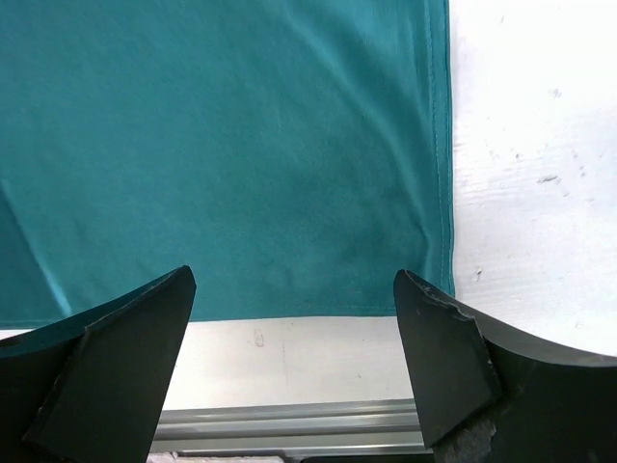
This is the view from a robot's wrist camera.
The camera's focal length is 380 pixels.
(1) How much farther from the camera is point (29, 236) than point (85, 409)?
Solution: Approximately 14.5 cm.
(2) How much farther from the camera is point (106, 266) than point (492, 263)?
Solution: Approximately 3.6 cm.
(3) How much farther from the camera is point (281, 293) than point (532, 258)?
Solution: Approximately 3.1 cm.
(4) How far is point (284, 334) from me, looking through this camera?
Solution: Approximately 22.8 cm.
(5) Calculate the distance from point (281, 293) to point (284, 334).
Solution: Approximately 2.9 cm.
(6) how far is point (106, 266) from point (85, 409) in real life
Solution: Approximately 16.5 cm.
